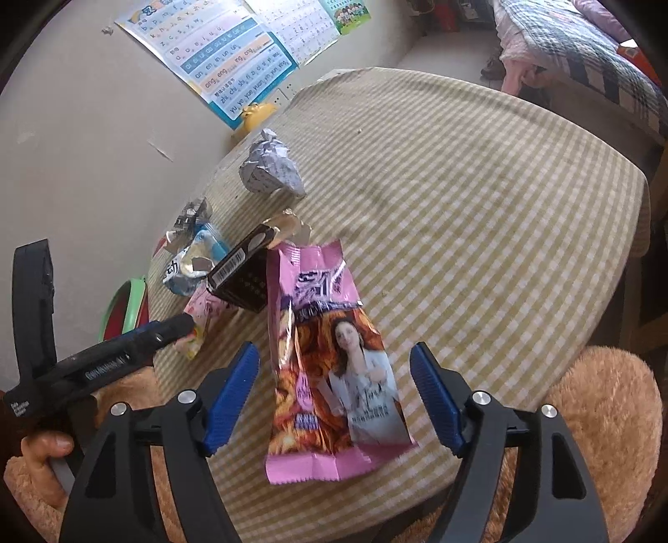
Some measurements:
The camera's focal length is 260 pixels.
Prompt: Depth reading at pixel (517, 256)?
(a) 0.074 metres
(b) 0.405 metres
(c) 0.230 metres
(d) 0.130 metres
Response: d

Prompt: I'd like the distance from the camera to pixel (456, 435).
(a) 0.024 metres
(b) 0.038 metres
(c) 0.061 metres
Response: c

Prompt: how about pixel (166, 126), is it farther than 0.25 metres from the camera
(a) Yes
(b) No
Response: a

